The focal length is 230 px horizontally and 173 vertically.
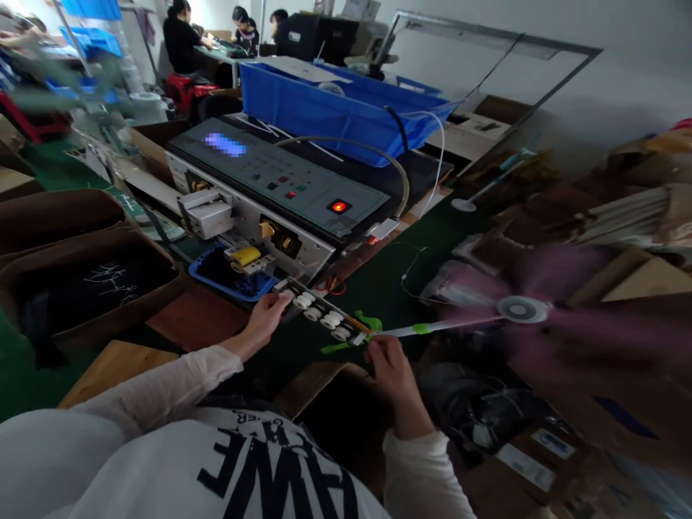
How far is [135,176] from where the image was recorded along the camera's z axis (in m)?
0.407

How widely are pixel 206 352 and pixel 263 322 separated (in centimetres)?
10.0

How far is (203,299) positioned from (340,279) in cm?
53.4

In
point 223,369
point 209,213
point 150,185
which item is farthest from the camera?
point 150,185

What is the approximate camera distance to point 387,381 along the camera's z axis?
36.6 centimetres

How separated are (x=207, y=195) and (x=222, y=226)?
0.078m

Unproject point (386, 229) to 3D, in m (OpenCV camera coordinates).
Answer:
(0.126, -0.139, 0.862)

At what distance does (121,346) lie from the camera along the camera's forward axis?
571mm

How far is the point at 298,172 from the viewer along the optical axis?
381 mm

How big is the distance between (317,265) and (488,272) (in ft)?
6.331

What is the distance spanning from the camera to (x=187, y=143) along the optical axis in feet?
1.221

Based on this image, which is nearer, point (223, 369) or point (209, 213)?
point (223, 369)

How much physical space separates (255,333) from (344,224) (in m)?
0.265

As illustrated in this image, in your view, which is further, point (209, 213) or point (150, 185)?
point (150, 185)

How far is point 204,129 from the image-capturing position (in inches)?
15.46

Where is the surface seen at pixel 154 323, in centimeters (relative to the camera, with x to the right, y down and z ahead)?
(-61.8, 28.2, 59.8)

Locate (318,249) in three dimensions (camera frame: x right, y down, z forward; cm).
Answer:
(-4.5, -2.1, 35.6)

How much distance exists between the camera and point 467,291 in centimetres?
180.0

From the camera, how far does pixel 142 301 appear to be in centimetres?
76.8

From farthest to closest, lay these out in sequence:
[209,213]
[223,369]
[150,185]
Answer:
[150,185] > [209,213] > [223,369]

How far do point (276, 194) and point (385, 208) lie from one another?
0.177m

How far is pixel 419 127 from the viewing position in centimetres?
42.0
